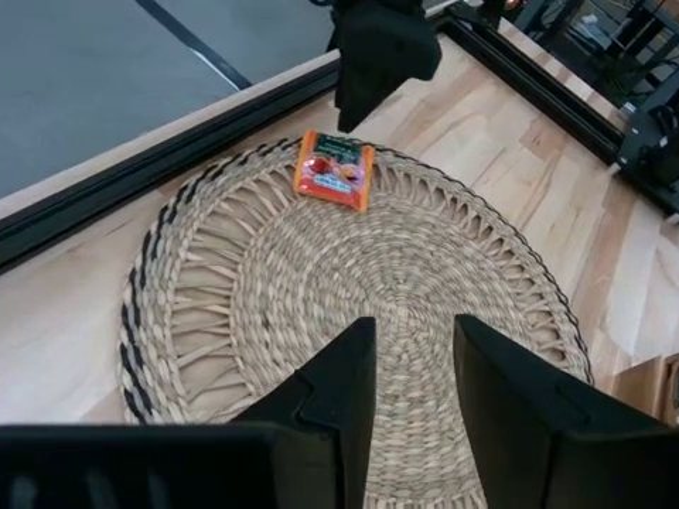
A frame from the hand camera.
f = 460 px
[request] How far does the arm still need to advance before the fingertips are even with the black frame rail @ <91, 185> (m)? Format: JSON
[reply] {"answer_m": 0.201}
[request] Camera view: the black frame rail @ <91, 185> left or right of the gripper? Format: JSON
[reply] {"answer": "left"}
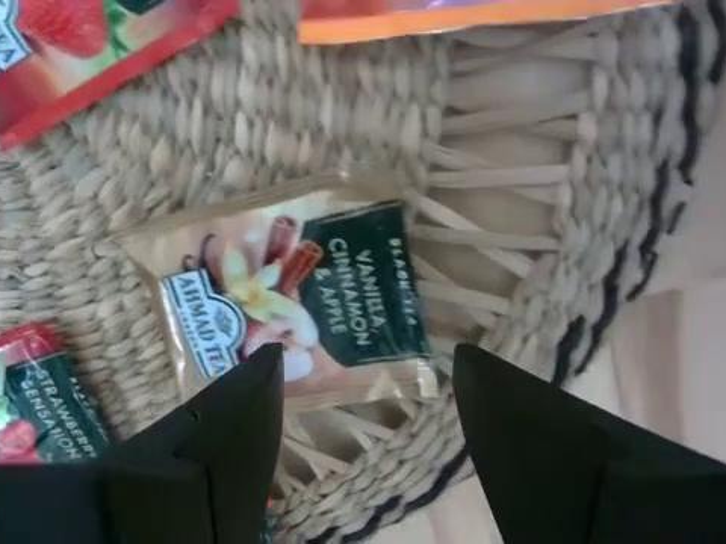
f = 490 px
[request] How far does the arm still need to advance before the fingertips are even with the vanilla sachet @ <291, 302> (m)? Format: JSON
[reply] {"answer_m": 0.028}
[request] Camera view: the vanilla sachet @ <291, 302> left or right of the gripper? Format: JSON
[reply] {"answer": "left"}
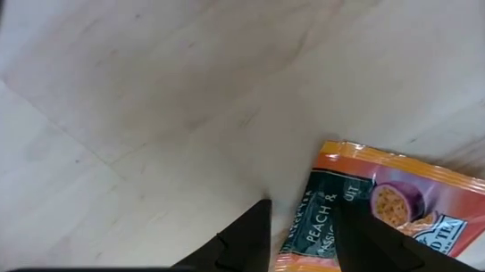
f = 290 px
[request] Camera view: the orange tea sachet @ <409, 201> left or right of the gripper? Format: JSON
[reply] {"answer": "right"}
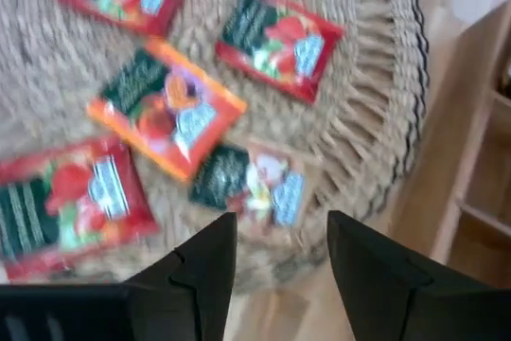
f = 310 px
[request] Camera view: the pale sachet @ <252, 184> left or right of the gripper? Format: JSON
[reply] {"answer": "left"}
